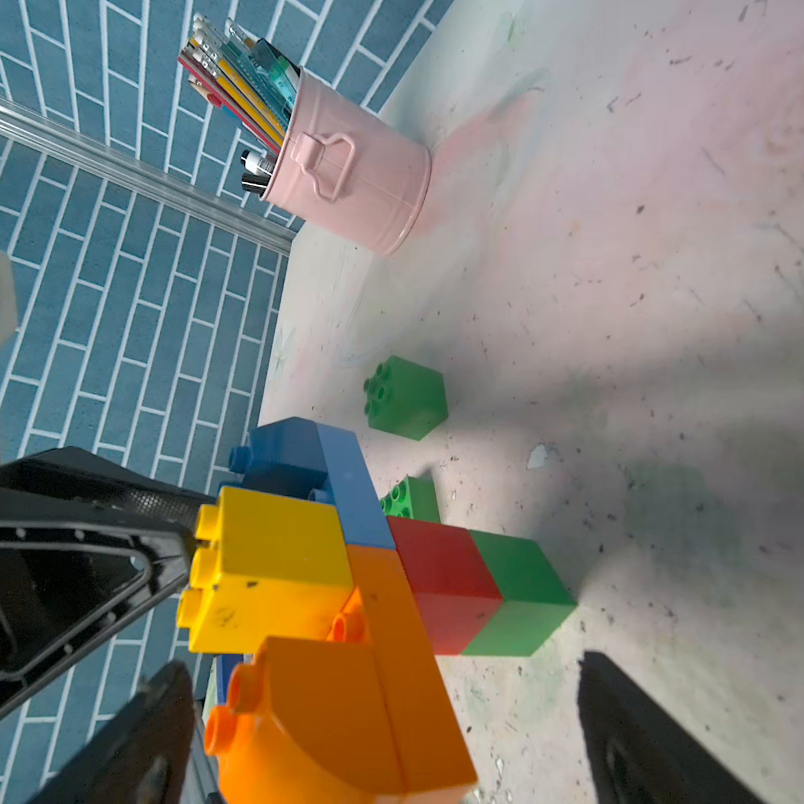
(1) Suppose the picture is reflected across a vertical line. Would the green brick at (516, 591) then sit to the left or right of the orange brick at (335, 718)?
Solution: left
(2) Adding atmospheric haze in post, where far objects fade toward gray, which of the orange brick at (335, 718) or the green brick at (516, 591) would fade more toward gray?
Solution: the green brick
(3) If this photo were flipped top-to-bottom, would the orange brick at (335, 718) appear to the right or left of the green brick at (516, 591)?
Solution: left
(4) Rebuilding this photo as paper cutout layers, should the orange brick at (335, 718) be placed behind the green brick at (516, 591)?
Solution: no
